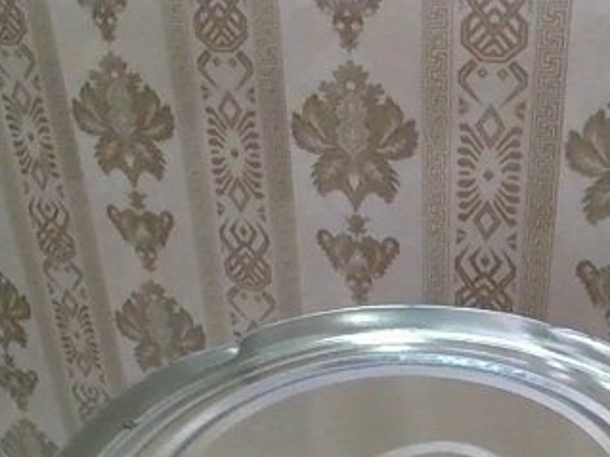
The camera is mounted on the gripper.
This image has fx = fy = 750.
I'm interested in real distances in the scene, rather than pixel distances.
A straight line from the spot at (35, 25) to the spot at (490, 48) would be 26 cm long.
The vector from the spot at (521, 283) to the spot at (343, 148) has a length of 11 cm.
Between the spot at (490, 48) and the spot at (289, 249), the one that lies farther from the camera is the spot at (289, 249).
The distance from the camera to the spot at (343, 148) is 39 cm.
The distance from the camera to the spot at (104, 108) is 45 cm.
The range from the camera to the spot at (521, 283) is 37 cm.
